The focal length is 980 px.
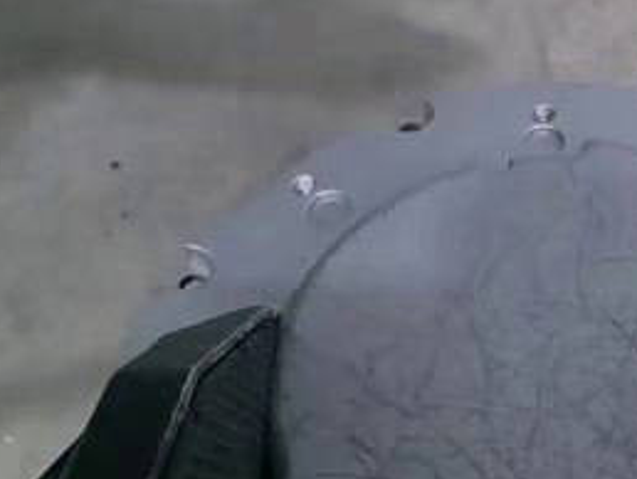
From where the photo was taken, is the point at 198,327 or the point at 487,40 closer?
the point at 198,327

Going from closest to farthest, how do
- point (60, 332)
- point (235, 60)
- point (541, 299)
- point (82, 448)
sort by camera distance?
point (82, 448) → point (541, 299) → point (60, 332) → point (235, 60)

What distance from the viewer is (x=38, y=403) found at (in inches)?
5.61

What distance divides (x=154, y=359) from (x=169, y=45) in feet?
0.355

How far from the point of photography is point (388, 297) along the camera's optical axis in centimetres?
10.0

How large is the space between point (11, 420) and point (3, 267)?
2.7 cm

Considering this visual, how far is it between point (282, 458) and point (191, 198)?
0.243 ft

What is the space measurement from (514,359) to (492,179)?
0.89 inches

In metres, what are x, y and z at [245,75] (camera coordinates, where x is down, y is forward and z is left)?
(-0.029, 0.176, 0.012)

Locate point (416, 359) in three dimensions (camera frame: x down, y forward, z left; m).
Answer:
(0.012, 0.095, -0.010)

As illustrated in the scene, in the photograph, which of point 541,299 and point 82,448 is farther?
point 541,299

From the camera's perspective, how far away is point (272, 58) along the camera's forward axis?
0.582 ft

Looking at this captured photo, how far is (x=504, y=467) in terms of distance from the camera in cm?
8.7

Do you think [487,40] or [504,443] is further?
[487,40]

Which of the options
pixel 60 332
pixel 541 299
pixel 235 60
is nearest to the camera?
pixel 541 299

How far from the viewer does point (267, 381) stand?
0.097 metres

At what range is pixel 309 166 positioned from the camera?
0.120 meters

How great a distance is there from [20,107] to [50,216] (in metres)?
0.027

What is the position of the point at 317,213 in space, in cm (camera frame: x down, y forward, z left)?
(-0.3, 11.6, 0.0)

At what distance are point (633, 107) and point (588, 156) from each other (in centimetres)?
1.8

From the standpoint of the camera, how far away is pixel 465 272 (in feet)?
0.327

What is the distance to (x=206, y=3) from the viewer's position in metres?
0.189

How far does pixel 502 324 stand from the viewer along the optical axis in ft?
0.313
